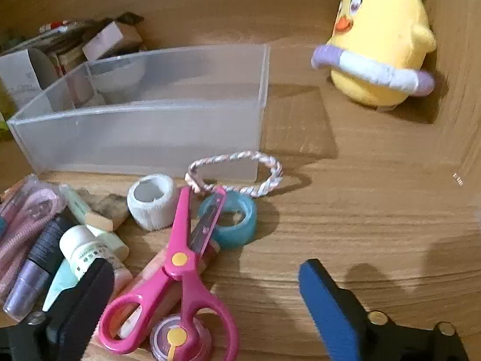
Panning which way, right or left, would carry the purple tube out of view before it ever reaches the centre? right
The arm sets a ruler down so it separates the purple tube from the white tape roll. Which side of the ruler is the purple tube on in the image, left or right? left
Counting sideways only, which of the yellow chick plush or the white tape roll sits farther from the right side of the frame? the white tape roll
